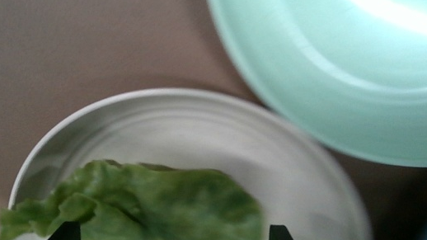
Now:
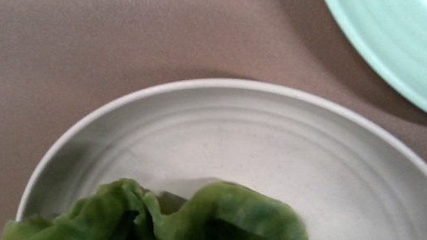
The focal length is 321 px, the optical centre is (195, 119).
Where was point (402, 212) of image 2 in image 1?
[292, 193]
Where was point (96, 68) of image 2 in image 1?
[57, 77]
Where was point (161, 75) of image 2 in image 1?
[112, 85]
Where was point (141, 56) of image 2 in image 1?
[95, 70]
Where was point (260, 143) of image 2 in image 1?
[189, 141]
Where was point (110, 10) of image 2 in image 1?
[69, 31]
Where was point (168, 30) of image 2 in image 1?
[117, 50]
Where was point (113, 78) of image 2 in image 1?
[72, 86]
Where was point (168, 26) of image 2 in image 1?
[117, 47]
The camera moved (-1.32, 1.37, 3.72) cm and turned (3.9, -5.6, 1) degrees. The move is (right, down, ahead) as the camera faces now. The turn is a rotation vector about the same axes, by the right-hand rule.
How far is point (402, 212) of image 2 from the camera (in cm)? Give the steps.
Match in image 1: (292, 193)
Lens distortion: small
Corrected for the turn = (292, 193) rotated by (-3.9, 5.6, -1) degrees = (331, 217)
Disparity in x = 331 - 402 = -71 px
Pixels from centre = 331 - 195 = 136 px
Depth = (focal length · move right - pixels from centre · move ahead) / disparity = (321 · (-1.32) - 136 · 3.72) / (-71) = (-423.72 - 505.92) / (-71) = -929.64 / (-71) = 13.1 cm
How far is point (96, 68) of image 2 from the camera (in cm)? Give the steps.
Match in image 1: (57, 77)
Lens distortion: small
Corrected for the turn = (57, 77) rotated by (-3.9, 5.6, -1) degrees = (93, 102)
Disparity in y = 102 - 68 = 34 px
Pixels from centre = 102 - 119 = -17 px
Depth = (focal length · move down - pixels from centre · move ahead) / disparity = (321 · 1.37 - (-17) · 3.72) / 34 = (439.77 - (-63.24)) / 34 = 503.01 / 34 = 14.8 cm
